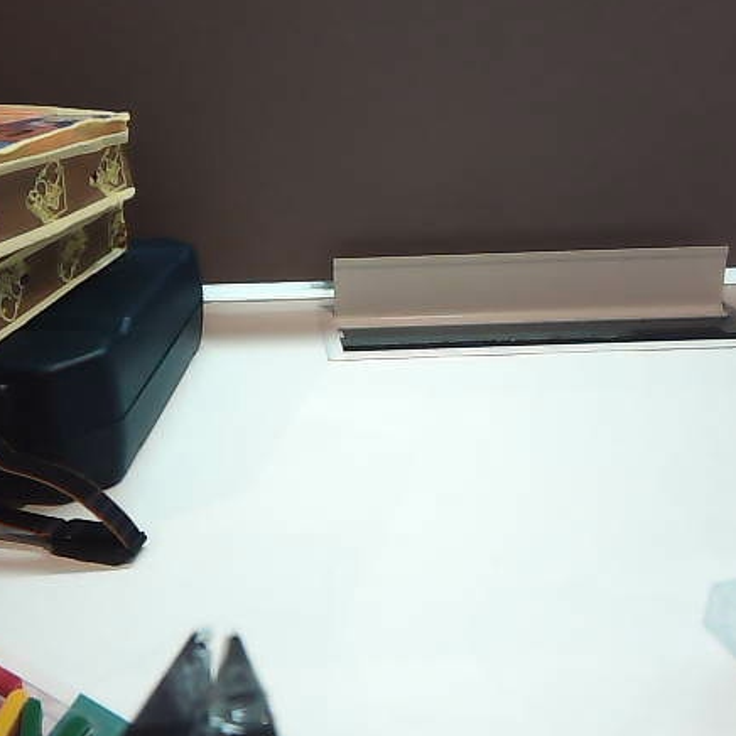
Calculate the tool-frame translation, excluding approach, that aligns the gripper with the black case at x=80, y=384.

Left 109 mm, down 139 mm

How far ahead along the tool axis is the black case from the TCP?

Roughly 301 mm

